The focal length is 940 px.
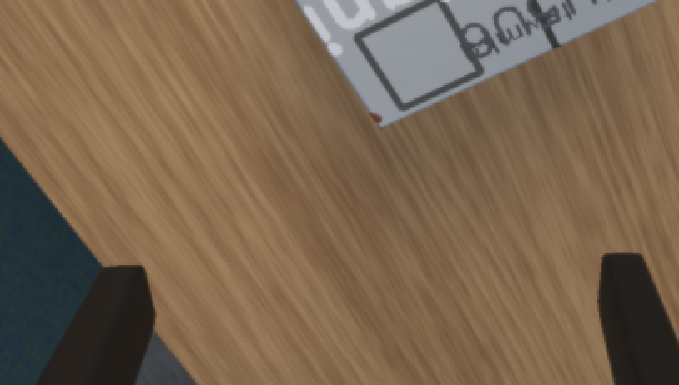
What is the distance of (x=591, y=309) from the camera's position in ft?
1.07

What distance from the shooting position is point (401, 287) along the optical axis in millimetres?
327

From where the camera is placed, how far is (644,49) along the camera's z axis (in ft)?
0.87

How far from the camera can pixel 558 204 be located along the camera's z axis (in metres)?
0.30

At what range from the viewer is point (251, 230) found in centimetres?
31.6

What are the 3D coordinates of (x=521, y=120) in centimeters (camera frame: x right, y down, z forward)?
(5.5, -2.2, 28.4)

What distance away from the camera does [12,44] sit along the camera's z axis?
0.28 metres

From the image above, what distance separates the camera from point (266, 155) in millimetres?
298

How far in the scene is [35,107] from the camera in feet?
0.96

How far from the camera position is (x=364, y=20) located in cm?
18.2
